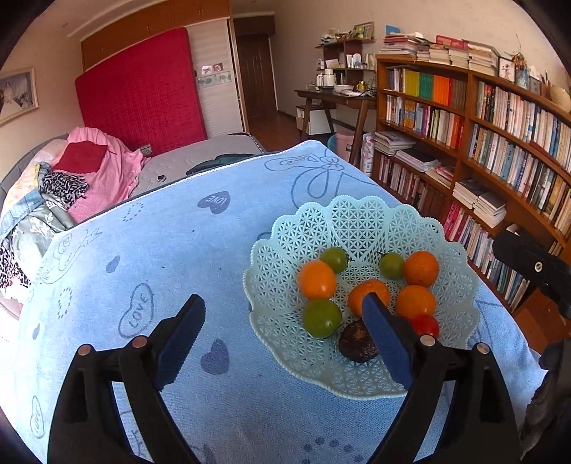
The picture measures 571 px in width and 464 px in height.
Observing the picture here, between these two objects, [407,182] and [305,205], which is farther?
[407,182]

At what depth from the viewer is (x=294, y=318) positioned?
19.2 cm

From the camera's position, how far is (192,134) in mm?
2527

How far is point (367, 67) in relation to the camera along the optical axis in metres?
1.479

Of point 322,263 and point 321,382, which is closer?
point 321,382

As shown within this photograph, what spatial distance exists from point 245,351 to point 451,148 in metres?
1.436

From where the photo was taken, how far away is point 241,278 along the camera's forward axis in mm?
251

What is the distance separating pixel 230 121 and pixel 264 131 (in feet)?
2.195

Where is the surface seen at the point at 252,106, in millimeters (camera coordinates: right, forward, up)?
(-732, 4541, 3061)

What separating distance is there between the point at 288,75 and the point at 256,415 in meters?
4.700

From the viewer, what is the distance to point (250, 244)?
0.953 ft

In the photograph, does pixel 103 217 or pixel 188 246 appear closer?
pixel 188 246

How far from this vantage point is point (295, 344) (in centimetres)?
16.1

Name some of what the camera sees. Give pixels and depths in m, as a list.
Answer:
- pale green lattice basket (360, 221): 0.251 m
- dark brown fruit (356, 343): 0.152 m
- red tomato (425, 325): 0.138 m
- blue towel (160, 250): 0.299 m

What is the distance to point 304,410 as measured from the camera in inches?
5.45

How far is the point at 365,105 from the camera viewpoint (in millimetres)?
1388

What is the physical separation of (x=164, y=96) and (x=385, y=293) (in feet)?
10.151

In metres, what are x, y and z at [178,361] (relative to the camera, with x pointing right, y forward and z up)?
(-0.043, 0.073, -0.052)
